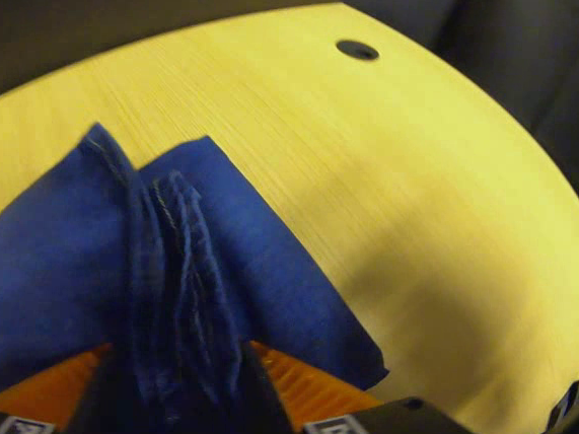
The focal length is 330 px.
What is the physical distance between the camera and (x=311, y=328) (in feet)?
0.532

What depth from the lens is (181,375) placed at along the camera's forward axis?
0.416ft

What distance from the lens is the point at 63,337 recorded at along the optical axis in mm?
127

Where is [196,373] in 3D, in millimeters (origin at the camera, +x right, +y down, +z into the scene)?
(-36, 81, 127)

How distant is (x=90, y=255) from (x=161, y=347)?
0.235 ft

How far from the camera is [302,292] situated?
0.169 m

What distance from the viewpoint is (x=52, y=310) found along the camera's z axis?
0.436 ft

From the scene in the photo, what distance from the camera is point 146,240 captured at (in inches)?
6.19

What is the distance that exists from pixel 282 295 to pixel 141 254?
0.077m

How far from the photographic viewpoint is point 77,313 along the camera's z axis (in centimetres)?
13.6

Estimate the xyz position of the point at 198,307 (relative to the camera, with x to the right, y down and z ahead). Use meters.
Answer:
(-0.041, 0.050, 0.146)

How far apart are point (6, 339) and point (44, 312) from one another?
0.032 meters

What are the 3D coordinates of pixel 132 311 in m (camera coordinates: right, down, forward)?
(-0.073, 0.054, 0.138)

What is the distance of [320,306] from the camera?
0.169 meters

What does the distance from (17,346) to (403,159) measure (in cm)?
30.3

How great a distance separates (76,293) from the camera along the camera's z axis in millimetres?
141

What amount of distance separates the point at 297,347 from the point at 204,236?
0.268 feet

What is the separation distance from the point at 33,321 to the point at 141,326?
6.6 centimetres
